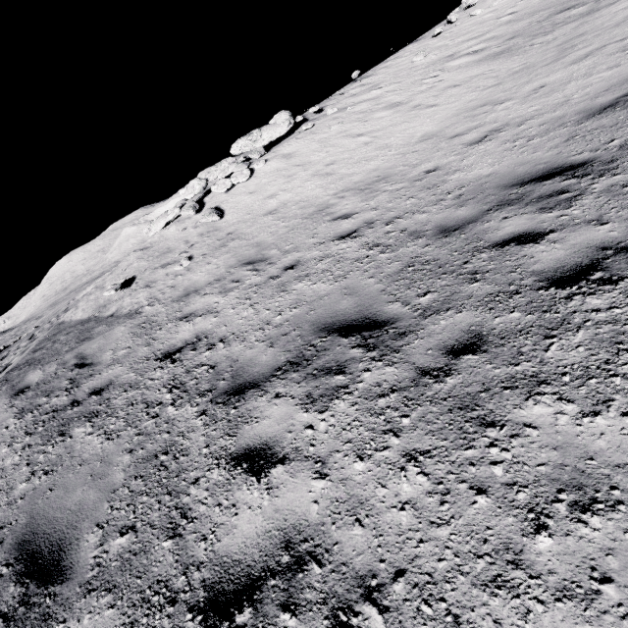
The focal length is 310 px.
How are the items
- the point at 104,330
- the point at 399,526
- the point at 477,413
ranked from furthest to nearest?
the point at 104,330 → the point at 477,413 → the point at 399,526

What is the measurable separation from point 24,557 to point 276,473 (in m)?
2.89

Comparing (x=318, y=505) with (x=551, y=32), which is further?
(x=551, y=32)

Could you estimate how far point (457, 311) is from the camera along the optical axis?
3.48 meters

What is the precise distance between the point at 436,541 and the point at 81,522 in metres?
3.63

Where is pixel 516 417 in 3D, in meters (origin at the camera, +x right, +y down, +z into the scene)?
(1.50, 0.77, 2.33)

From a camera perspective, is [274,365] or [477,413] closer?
[477,413]

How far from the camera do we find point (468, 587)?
176cm

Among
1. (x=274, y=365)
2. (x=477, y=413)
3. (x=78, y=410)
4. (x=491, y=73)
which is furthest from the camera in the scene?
(x=491, y=73)

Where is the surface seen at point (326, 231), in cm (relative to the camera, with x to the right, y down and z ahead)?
(28, -189, 716)

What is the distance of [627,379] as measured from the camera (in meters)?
2.20

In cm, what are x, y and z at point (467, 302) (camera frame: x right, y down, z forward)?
(172, -13, 352)

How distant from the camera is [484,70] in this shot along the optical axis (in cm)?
1131

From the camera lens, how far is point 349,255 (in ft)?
19.3

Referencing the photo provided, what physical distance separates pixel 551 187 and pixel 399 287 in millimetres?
2832

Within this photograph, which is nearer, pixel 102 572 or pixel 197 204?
pixel 102 572

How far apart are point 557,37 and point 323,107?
32.9ft

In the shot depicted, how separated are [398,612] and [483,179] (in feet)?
21.9

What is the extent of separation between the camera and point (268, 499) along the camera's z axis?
8.93 ft

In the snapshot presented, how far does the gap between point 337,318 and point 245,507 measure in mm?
2533

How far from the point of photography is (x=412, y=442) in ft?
8.34

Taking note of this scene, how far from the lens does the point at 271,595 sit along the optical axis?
85.2 inches

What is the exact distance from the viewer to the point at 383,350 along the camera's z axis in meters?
3.50
